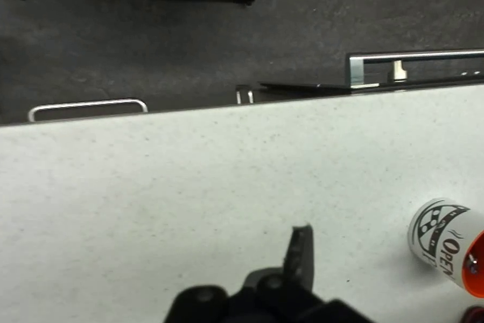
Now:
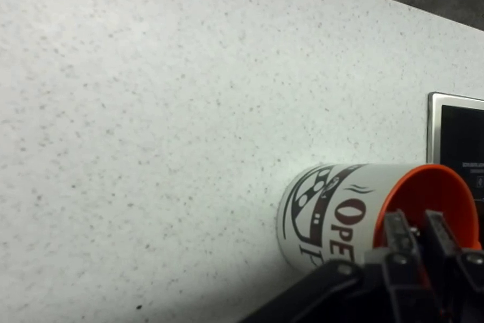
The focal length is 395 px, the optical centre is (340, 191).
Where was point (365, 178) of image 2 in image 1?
[460, 227]
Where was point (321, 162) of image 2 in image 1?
[434, 198]
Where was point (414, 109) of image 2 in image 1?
out of view
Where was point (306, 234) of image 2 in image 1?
[426, 248]
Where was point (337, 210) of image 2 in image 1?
[444, 243]
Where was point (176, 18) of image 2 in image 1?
[362, 143]
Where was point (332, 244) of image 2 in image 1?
[441, 258]
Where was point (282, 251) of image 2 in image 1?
[412, 249]
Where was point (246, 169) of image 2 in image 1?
[394, 209]
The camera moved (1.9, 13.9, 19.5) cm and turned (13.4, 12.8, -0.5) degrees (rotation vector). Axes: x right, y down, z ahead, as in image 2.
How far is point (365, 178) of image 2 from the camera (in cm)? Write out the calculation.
In image 1: (460, 227)
Lens distortion: small
Corrected for the turn = (460, 227) rotated by (-13.4, -12.8, 0.5) degrees = (371, 321)
Disparity in y = 321 - 178 = 143 px
Pixels from centre = 321 - 191 = 130 px
Depth = (focal length · move down - pixels from centre · move ahead) / disparity = (395 · 13.9 - 130 · 19.5) / 143 = (5490.5 - 2535) / 143 = 2955.5 / 143 = 20.7 cm
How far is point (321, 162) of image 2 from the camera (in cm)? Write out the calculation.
In image 1: (434, 198)
Lens distortion: small
Corrected for the turn = (434, 198) rotated by (-13.4, -12.8, 0.5) degrees = (345, 292)
Disparity in y = 292 - 162 = 130 px
Pixels from centre = 292 - 191 = 101 px
Depth = (focal length · move down - pixels from centre · move ahead) / disparity = (395 · 13.9 - 101 · 19.5) / 130 = (5490.5 - 1969.5) / 130 = 3521 / 130 = 27.1 cm
